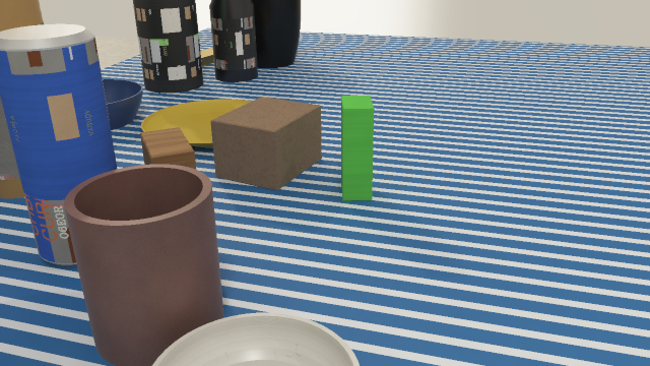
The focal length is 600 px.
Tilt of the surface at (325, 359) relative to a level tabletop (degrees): 55°
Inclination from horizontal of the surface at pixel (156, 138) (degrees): 0°
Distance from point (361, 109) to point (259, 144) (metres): 0.084m
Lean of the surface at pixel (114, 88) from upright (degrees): 18°
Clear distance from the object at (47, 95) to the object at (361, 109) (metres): 0.148m
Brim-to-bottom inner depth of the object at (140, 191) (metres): 0.072m
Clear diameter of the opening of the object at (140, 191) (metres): 0.056m
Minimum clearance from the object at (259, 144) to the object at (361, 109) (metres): 0.037m
